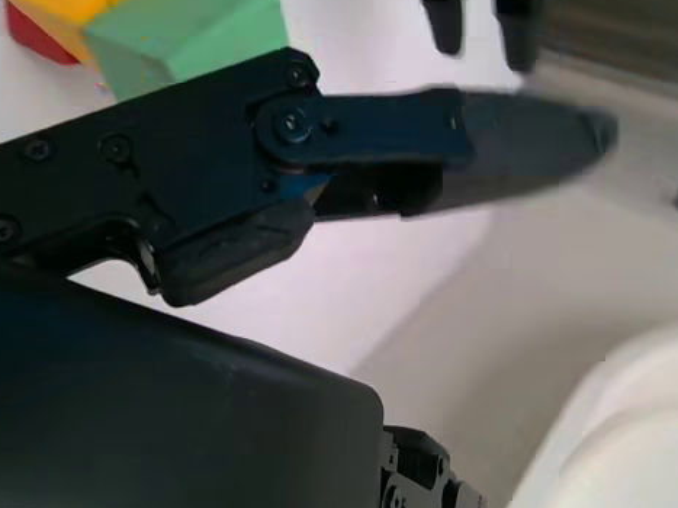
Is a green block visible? Yes
